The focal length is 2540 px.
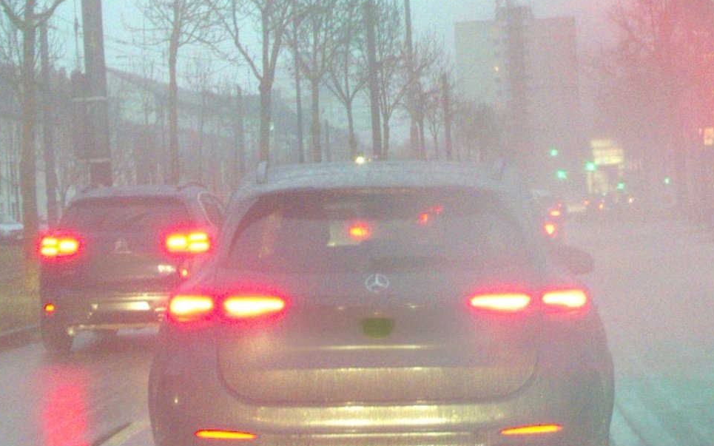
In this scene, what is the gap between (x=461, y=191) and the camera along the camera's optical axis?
9384 millimetres

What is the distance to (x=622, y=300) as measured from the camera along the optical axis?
9321 millimetres

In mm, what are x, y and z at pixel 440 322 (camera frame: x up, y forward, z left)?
(-366, 9341, -309)

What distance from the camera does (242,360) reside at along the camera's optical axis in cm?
939

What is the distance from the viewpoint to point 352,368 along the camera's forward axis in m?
9.35

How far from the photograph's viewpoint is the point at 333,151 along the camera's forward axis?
9352 mm

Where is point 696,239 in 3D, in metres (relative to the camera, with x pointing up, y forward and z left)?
(-0.06, 9.34, -1.26)

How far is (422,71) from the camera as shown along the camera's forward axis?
30.7ft

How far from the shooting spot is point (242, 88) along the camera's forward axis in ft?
30.7

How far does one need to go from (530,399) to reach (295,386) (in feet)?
2.84

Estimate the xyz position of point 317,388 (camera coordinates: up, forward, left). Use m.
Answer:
(-0.60, 9.35, 0.15)

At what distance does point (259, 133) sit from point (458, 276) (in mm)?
903

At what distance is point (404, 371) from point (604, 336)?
75 centimetres

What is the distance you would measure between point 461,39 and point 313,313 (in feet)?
3.77

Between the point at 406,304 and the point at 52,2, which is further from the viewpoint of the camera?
the point at 52,2

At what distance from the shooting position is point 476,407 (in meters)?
9.32

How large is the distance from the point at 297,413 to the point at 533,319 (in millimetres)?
939

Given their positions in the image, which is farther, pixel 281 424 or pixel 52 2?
pixel 52 2

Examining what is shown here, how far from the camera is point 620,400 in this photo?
9301 millimetres

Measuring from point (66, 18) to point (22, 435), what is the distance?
25556 mm
